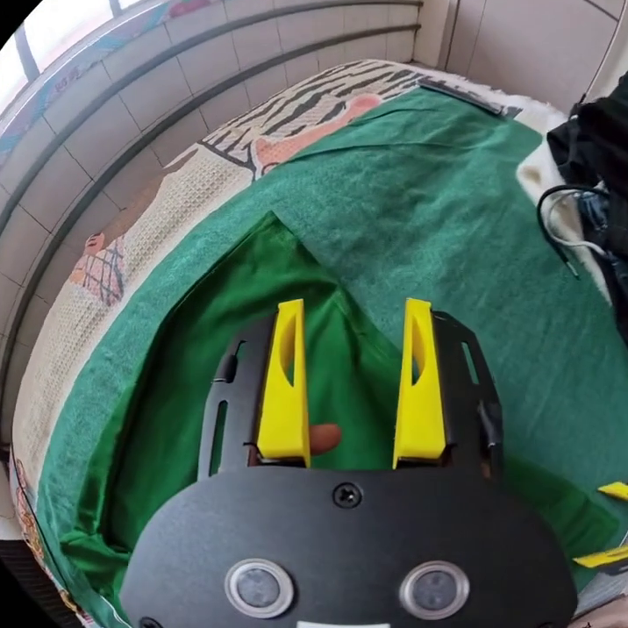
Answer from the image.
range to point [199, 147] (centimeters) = 35.0
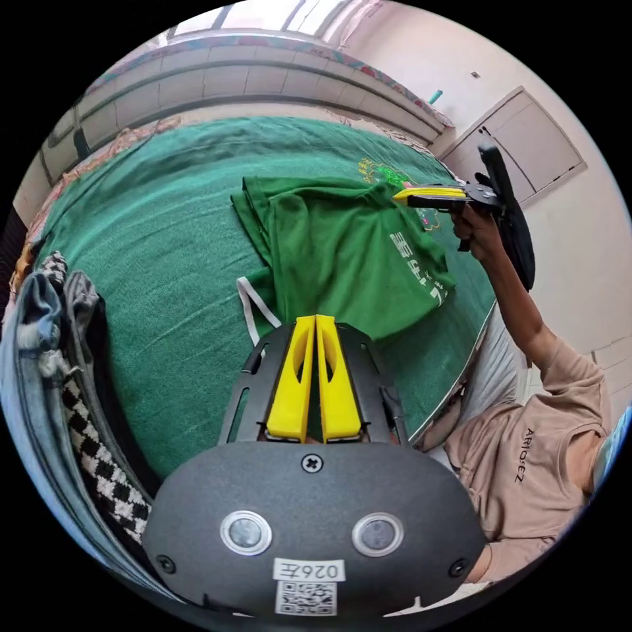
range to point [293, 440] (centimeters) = 6.1
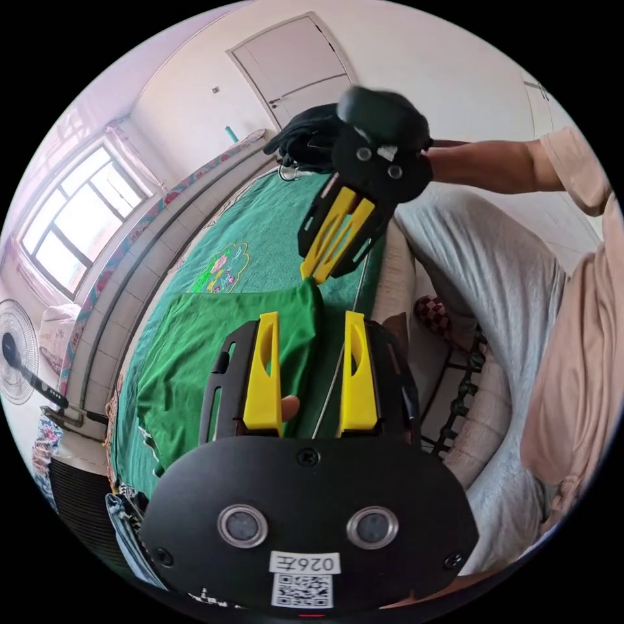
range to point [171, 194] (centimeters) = 96.6
